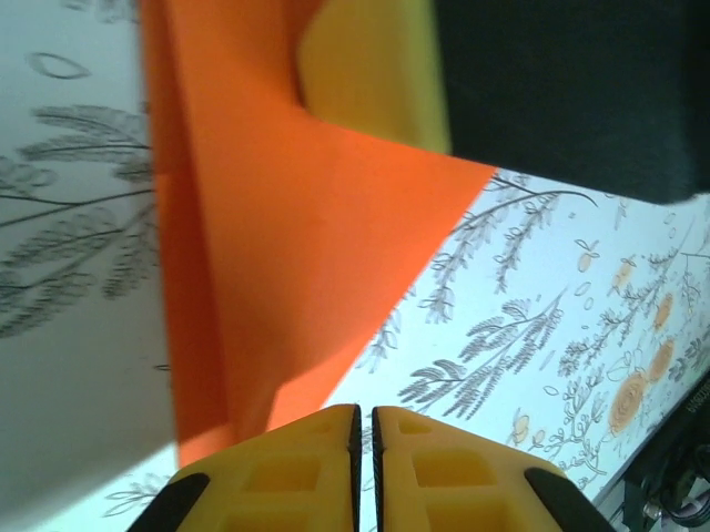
The distance from the camera to the point at (4, 284) is 7.2 cm.
Of the point at (433, 251) and the point at (148, 26), the camera is farther from the point at (433, 251).
Seen from the camera, the point at (347, 374) lies at a depth of 12.0 cm.
From where the picture was taken, the point at (137, 238) is about 8.2 cm away.
The point at (695, 283) is more remote from the camera than the point at (18, 468) by 18.3 cm.
The direct distance between the point at (347, 374) and the point at (4, 284) works out to 7.9 cm.
